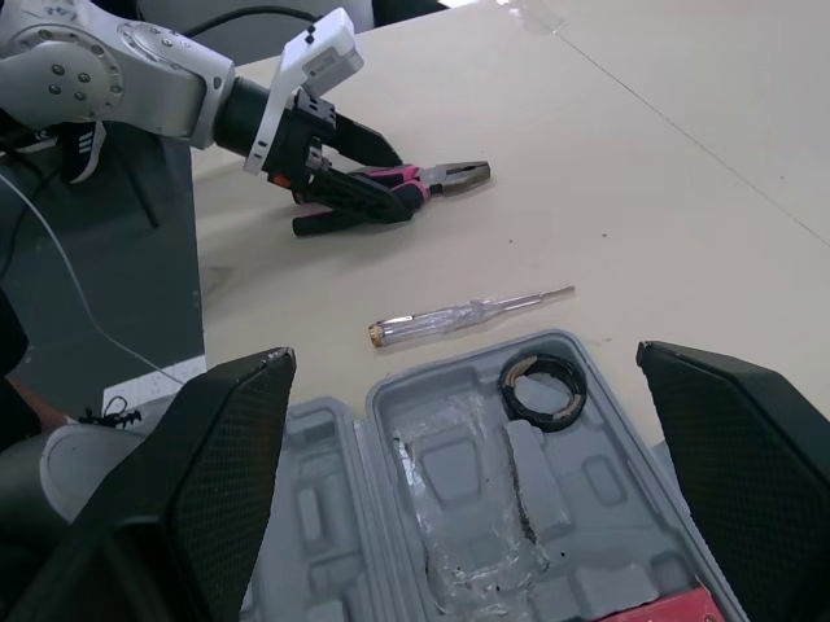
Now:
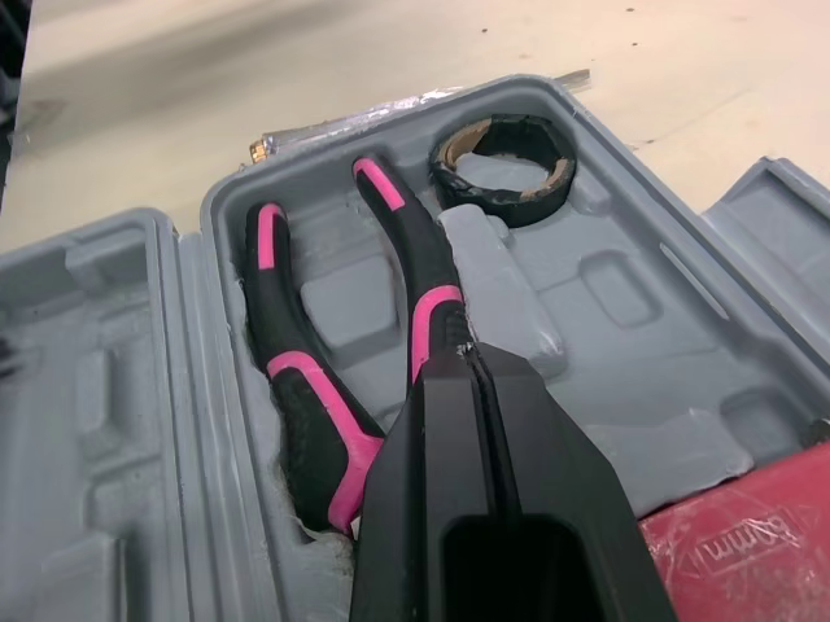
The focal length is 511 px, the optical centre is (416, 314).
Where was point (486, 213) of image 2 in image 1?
[532, 425]
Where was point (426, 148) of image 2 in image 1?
[497, 371]
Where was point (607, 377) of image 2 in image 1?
[593, 537]
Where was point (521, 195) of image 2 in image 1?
[553, 417]
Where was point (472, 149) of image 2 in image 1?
[524, 372]
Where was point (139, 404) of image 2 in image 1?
[336, 524]
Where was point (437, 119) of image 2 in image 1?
[505, 355]
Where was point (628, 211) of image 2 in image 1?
[612, 434]
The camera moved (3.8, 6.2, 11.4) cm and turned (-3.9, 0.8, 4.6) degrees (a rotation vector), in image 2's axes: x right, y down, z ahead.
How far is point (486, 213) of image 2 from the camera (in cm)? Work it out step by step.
In image 1: (532, 425)
Lens distortion: small
Corrected for the turn = (532, 425) rotated by (3.9, -0.8, -4.6) degrees = (530, 380)
Parallax in y = 380 - 213 = 167 px
Pixels from centre = 380 - 314 = 66 px
Depth = (focal length * move down - pixels from centre * move ahead) / parallax = (511 * 6.2 - 66 * 11.4) / 167 = (3168.2 - 752.4) / 167 = 2415.8 / 167 = 14.5 cm
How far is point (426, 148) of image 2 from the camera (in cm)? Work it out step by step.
In image 1: (497, 371)
Lens distortion: small
Corrected for the turn = (497, 371) rotated by (3.9, -0.8, -4.6) degrees = (492, 330)
Parallax in y = 330 - 148 = 182 px
Pixels from centre = 330 - 314 = 16 px
Depth = (focal length * move down - pixels from centre * move ahead) / parallax = (511 * 6.2 - 16 * 11.4) / 182 = (3168.2 - 182.4) / 182 = 2985.8 / 182 = 16.4 cm
